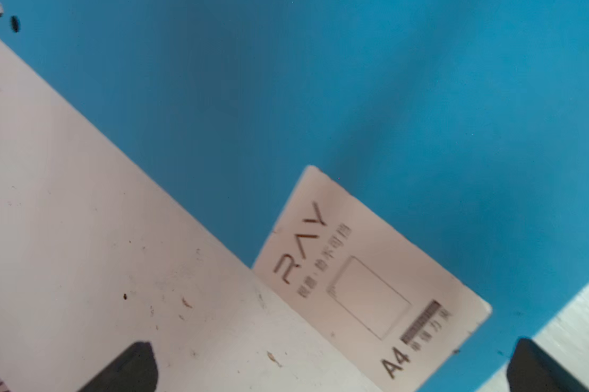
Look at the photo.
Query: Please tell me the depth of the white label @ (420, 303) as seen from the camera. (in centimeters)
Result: Approximately 14.9 cm.
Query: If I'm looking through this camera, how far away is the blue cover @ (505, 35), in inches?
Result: About 4.2 in.
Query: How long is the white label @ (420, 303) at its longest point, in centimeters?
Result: I'd guess 9.2 cm.
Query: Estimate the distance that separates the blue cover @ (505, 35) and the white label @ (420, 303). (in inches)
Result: Best guess: 4.0 in.
